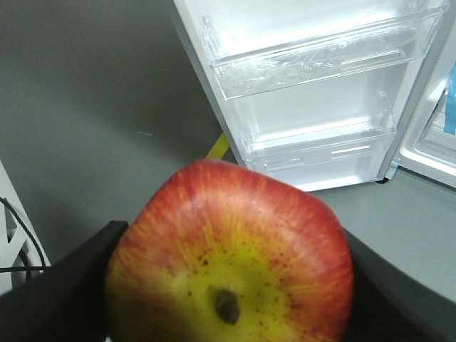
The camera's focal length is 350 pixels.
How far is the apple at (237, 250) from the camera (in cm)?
9.3
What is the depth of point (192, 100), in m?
1.38
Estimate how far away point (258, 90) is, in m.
0.48
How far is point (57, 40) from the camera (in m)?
1.81
